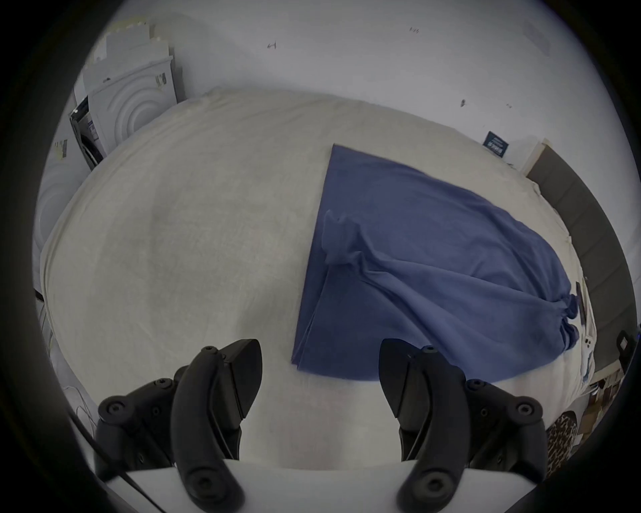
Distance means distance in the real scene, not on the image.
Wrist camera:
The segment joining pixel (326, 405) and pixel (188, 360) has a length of 4.7 inches.
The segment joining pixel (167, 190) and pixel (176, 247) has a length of 5.0 inches.
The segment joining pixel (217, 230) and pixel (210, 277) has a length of 2.2 inches.
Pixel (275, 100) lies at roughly 19.8 inches from the camera.
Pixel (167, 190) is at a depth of 8.5 inches.
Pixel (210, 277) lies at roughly 6.3 inches from the camera.
